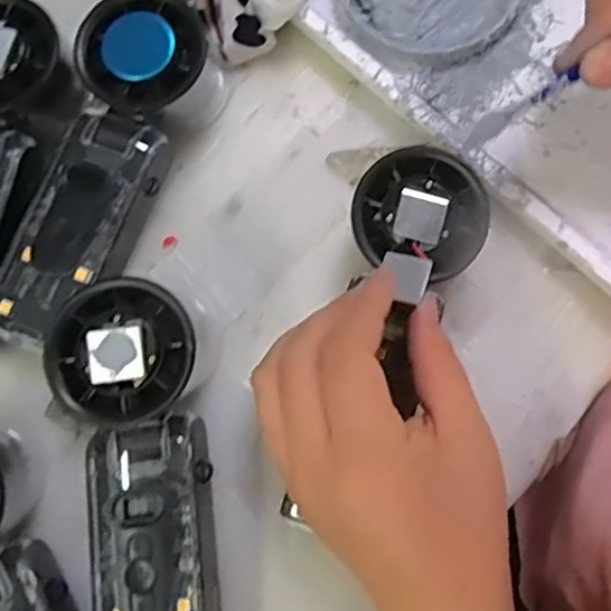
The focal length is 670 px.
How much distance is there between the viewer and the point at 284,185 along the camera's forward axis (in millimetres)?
351

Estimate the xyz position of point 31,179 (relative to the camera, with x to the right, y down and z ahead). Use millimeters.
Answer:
(-126, -63, 341)

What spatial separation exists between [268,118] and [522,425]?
0.202 meters

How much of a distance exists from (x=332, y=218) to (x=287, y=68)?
0.285 feet

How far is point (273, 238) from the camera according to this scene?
0.349 meters

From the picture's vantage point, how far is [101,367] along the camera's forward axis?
0.295m

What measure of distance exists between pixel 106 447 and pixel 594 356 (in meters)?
0.224

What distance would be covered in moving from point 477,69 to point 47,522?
0.292m

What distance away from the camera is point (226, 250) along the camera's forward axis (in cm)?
35.0

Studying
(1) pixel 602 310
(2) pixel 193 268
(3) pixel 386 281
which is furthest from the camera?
(2) pixel 193 268

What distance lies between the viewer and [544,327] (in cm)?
32.5

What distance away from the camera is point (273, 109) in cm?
35.5

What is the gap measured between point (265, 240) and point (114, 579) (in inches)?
6.07

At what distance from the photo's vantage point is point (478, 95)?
1.058ft

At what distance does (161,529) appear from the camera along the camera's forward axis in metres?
0.308

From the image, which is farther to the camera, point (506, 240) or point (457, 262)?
point (506, 240)

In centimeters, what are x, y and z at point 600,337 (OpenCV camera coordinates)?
(14.6, 1.5, 31.9)

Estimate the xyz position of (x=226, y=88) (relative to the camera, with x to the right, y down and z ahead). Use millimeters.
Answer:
(-41, -118, 359)

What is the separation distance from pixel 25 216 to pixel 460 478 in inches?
9.09

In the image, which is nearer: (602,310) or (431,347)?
(431,347)

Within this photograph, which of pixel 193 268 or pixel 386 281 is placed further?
pixel 193 268

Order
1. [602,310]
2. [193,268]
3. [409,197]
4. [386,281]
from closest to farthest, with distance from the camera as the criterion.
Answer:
[386,281]
[409,197]
[602,310]
[193,268]

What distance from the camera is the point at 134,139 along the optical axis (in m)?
0.328
